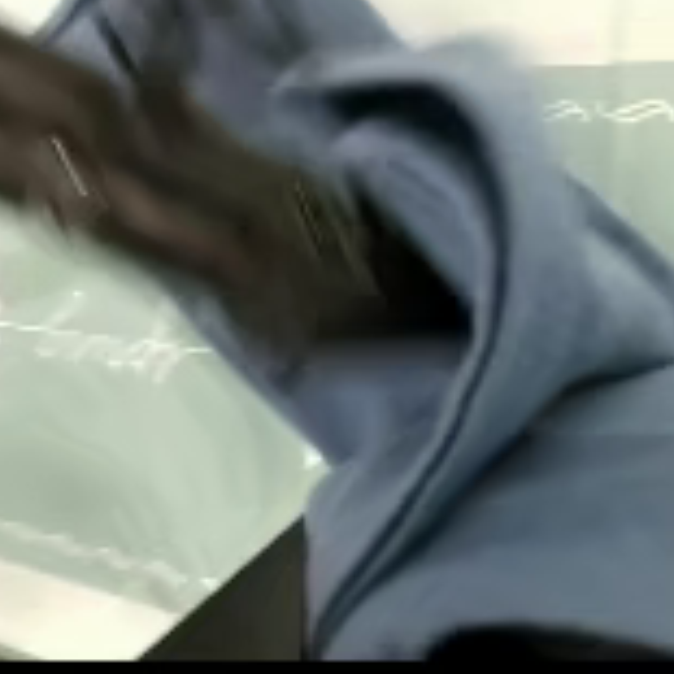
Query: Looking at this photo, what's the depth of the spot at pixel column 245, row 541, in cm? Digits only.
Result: 48.3
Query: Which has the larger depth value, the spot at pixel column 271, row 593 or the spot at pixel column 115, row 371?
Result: spot at pixel column 115, row 371
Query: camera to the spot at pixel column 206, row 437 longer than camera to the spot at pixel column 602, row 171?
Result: Yes
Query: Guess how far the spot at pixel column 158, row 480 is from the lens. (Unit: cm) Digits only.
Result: 51.1
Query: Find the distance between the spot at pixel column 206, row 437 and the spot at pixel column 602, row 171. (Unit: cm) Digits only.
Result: 22.8
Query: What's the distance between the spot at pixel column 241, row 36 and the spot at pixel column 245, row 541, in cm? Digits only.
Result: 24.2
